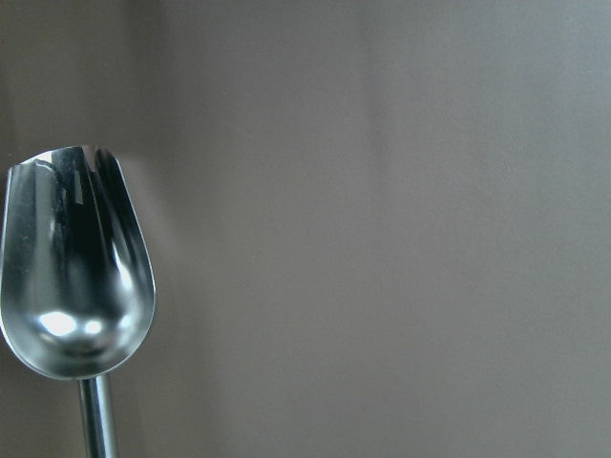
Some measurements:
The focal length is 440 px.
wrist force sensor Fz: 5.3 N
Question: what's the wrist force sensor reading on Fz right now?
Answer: The wrist force sensor reads 5.3 N on Fz.

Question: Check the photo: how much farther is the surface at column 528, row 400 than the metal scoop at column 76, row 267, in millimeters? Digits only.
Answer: 60

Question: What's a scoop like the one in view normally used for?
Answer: It's used for scooping up and transferring loose stuff like ice, grain or flour.

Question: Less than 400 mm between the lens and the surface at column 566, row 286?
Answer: Yes.

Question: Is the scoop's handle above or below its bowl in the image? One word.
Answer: Below

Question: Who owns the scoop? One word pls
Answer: Unknown

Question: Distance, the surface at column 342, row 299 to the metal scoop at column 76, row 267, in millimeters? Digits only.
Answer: 180

